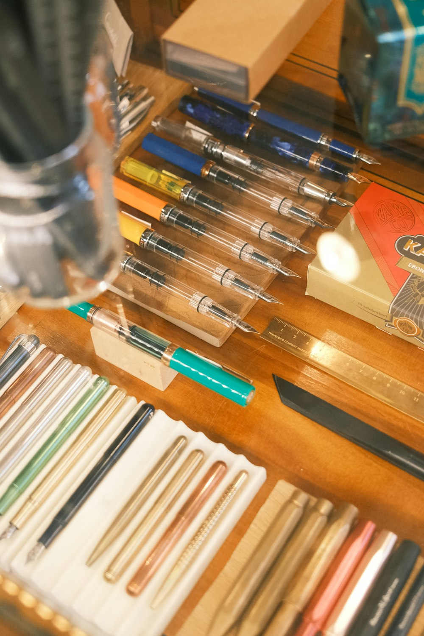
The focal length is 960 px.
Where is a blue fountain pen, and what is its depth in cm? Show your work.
Pixel: (266, 139)
Endpoints: (180, 101), (369, 181)
Apparent span = sqrt((369 - 180)^2 + (181 - 101)^2) = 205 px
True span: about 15.3 cm
Distance from the camera = focal length * true span / apparent span = 960 * 15.3 / 205 = 71.6 cm
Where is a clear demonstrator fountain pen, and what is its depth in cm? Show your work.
Pixel: (251, 165)
Endpoints: (156, 118), (346, 205)
Apparent span = sqrt((346 - 156)^2 + (205 - 118)^2) = 209 px
True span: about 15.6 cm
Distance from the camera = focal length * true span / apparent span = 960 * 15.6 / 209 = 71.7 cm
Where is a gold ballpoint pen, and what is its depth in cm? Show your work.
Pixel: (199, 539)
Endpoints: (152, 608), (245, 470)
Apparent span = sqrt((245 - 152)^2 + (608 - 470)^2) = 166 px
True span: about 9.9 cm
Distance from the camera = focal length * true span / apparent span = 960 * 9.9 / 166 = 57.3 cm
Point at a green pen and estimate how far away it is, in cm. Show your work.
Pixel: (168, 354)
Endpoints: (71, 306), (252, 396)
Apparent span = sqrt((252 - 71)^2 + (396 - 306)^2) = 202 px
True span: about 13.2 cm
Distance from the camera = focal length * true span / apparent span = 960 * 13.2 / 202 = 62.7 cm
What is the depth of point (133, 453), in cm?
60.0
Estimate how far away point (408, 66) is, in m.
0.576
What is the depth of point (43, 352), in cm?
64.4
